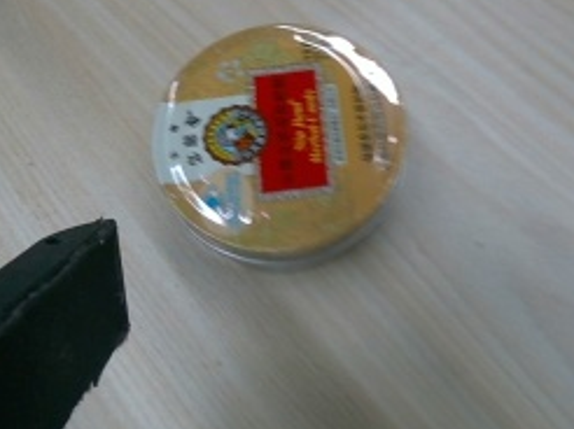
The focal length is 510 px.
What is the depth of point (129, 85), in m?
0.170
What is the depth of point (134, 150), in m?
0.161
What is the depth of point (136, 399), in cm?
13.5
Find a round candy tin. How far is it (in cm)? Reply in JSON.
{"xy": [281, 131], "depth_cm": 13.6}
